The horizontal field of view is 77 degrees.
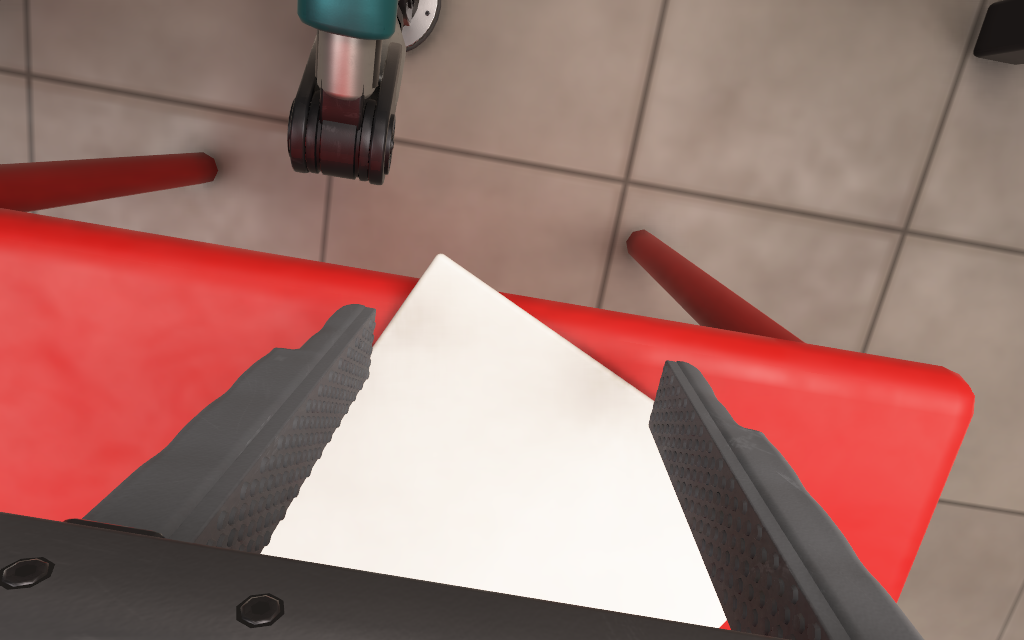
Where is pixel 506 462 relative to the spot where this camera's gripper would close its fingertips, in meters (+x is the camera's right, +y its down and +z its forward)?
(-0.003, 0.038, 0.033)

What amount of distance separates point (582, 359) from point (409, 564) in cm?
10.8

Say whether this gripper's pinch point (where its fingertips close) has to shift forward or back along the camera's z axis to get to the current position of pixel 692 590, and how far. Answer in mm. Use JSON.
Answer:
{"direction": "forward", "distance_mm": 49}

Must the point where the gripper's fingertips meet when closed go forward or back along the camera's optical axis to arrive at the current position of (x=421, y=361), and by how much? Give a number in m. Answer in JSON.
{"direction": "forward", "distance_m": 0.022}

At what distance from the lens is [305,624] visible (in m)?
0.066

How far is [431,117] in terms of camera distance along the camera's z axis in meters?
0.645

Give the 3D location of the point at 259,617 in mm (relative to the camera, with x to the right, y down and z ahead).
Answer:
(-26, 30, 65)

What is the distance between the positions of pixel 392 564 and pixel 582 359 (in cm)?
11.2

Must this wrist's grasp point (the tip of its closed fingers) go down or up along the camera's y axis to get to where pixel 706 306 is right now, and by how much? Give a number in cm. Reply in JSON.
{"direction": "up", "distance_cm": 2.4}

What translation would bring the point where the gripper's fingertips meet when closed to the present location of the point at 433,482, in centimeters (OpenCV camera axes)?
(-3.1, 4.6, 3.5)

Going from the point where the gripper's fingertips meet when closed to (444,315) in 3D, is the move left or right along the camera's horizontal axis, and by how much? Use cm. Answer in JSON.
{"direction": "left", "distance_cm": 2.5}

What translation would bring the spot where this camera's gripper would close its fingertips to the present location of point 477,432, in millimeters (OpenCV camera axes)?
(-14, 26, 29)

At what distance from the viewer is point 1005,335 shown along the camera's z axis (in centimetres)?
71.1

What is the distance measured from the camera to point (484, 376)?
0.231 m

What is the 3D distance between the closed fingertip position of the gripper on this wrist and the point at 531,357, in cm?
2.2

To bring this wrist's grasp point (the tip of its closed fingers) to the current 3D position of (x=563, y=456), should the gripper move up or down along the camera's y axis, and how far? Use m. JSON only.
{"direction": "down", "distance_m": 0.035}

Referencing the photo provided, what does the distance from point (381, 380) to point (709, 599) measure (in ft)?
0.516

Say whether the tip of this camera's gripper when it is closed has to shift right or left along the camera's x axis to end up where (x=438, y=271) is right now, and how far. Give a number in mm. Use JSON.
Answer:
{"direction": "left", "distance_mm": 26}

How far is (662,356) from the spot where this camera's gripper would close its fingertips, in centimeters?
6.0

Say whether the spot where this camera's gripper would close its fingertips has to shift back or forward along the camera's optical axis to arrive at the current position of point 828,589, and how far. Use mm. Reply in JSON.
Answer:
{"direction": "back", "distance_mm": 103}
